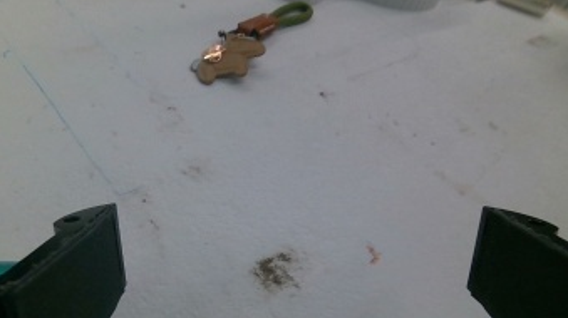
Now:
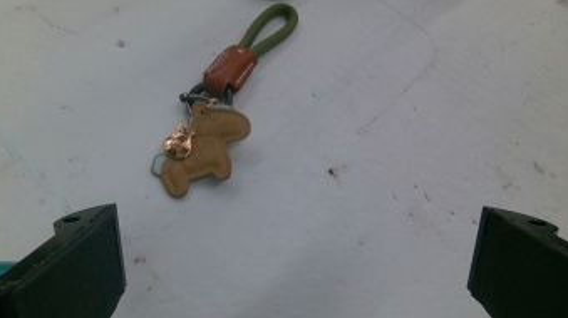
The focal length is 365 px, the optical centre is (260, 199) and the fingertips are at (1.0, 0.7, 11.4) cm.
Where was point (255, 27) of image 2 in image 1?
[281, 11]
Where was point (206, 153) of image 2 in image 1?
[232, 61]
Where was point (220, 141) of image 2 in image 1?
[242, 56]
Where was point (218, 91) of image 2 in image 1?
[246, 33]
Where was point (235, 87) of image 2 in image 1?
[259, 35]
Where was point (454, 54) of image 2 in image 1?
[433, 54]
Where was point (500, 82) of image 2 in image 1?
[469, 75]
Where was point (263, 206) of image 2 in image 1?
[267, 100]
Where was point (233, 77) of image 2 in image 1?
[258, 27]
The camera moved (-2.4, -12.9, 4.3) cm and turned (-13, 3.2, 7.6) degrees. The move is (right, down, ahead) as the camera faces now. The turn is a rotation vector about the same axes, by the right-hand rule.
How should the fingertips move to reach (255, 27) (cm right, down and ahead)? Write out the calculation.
Match in image 1: (281, 11)
Lens distortion: small
Without the rotation = (281, 11) rotated by (13, -3.2, -7.6) degrees = (227, -110)
Disparity in y = -110 − 27 = -137 px
Pixels from centre = -110 − 199 = -309 px
Depth = (focal length × move down − pixels from centre × move ahead) ÷ disparity = (365 × (-12.9) − (-309) × 4.3) ÷ (-137) = (-4708.5 − (-1328.7)) ÷ (-137) = -3379.8 ÷ (-137) = 24.7 cm
Right of the camera = (x − centre x) × depth ÷ focal length = (255 − 260) × 24.7 ÷ 365 = -0.3 cm
Down from the camera = (y − centre y) × depth ÷ focal length = (27 − 199) × 24.7 ÷ 365 = -11.6 cm
From the fingertips = (right, down, depth) − fingertips = (-0.3, -11.6, 24.7) − (1.0, 0.7, 11.4) = (-1.3, -12.3, 13.3) cm
Would the fingertips close on that exact spot? no
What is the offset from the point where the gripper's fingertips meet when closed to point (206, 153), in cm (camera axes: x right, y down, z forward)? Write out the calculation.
Match in image 1: (232, 61)
Lens distortion: small
Without the rotation = (232, 61) rotated by (13, -3.2, -7.6) degrees = (180, -39)
Disparity in y = -39 − 153 = -192 px
Pixels from centre = -39 − 199 = -238 px
Depth = (focal length × move down − pixels from centre × move ahead) ÷ disparity = (365 × (-12.9) − (-238) × 4.3) ÷ (-192) = (-4708.5 − (-1023.4)) ÷ (-192) = -3685.1 ÷ (-192) = 19.2 cm
Right of the camera = (x − centre x) × depth ÷ focal length = (206 − 260) × 19.2 ÷ 365 = -2.8 cm
Down from the camera = (y − centre y) × depth ÷ focal length = (153 − 199) × 19.2 ÷ 365 = -2.4 cm
From the fingertips = (right, down, depth) − fingertips = (-2.8, -2.4, 19.2) − (1.0, 0.7, 11.4) = (-3.8, -3.1, 7.8) cm
Would the fingertips close on that exact spot? no
